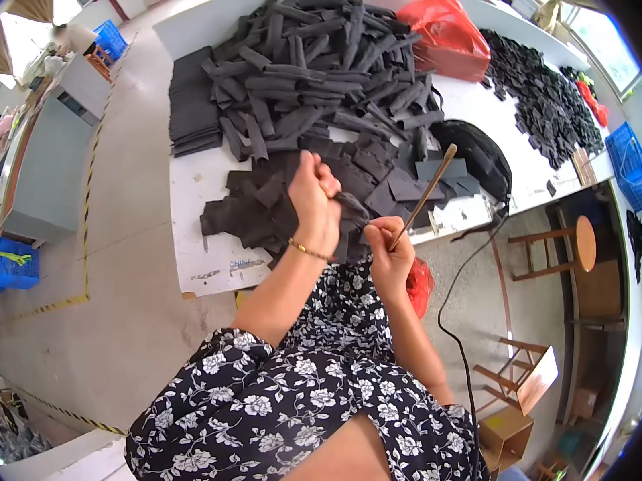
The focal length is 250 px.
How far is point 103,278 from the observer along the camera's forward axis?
1.288 m

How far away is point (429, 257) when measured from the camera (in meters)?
1.339

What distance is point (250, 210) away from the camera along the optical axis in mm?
516

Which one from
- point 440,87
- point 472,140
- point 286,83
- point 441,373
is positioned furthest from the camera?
point 440,87

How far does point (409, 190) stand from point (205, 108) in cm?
57.3

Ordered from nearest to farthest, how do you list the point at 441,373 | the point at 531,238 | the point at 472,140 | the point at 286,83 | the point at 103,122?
1. the point at 441,373
2. the point at 286,83
3. the point at 472,140
4. the point at 531,238
5. the point at 103,122

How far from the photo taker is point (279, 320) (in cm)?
35.1

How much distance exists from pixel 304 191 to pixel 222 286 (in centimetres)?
31.4

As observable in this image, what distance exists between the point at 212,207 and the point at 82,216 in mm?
2082

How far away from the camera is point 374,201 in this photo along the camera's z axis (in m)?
0.485

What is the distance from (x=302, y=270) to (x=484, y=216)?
0.529 metres

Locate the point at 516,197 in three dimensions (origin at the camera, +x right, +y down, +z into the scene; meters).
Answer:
(0.601, -0.132, 0.572)

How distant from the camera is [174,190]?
57.1 centimetres

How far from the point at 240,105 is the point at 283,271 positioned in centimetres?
49.2

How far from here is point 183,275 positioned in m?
0.529

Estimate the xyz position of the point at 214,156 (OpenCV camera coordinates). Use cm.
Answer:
(-27.6, -22.3, 58.0)

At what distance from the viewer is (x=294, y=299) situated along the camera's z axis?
34.8 centimetres

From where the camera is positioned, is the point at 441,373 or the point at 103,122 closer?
the point at 441,373

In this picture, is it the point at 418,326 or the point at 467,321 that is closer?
the point at 418,326

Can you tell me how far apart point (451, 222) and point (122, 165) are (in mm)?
2070

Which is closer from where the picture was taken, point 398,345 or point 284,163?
point 398,345

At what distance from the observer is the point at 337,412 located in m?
0.213

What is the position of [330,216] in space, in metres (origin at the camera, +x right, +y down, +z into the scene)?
(0.013, -0.034, 0.347)
